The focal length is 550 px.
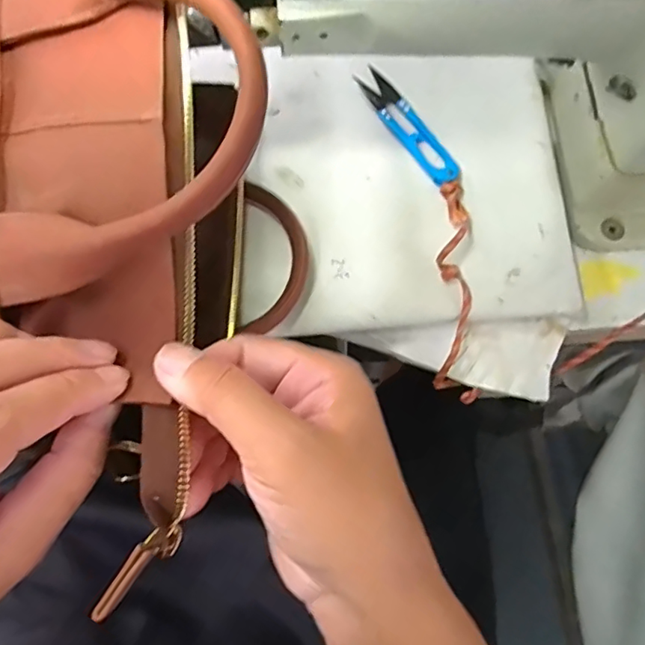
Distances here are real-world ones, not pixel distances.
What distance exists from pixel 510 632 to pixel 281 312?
103.5 cm

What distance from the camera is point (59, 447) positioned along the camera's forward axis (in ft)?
0.66

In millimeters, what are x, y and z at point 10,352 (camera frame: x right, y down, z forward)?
(-106, 10, 188)

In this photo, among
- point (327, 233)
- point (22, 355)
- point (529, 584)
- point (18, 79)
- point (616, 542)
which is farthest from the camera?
point (529, 584)

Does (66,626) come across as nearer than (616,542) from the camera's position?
Yes

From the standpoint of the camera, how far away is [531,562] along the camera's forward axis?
1.10m

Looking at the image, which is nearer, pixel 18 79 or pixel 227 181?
pixel 227 181

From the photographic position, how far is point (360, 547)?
0.20 metres

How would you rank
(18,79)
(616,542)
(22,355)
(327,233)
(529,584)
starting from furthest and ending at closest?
(529,584)
(616,542)
(327,233)
(18,79)
(22,355)

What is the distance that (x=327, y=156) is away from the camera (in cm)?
36.6

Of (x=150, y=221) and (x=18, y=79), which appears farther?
(x=18, y=79)

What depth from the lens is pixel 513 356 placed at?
1.176 ft

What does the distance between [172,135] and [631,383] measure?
535 millimetres

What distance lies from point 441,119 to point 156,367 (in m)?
0.26

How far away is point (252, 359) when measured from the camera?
23.2 centimetres

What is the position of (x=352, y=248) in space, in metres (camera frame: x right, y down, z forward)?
(0.019, -0.046, 0.346)

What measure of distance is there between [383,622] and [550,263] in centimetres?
23.4

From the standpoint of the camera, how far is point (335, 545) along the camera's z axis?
0.643ft

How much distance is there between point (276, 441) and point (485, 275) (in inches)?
7.98

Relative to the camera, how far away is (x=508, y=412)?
1.05 m

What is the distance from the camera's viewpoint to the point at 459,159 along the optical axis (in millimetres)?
364

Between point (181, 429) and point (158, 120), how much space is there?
0.12m

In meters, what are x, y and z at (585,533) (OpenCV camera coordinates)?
(0.320, 0.256, 0.674)
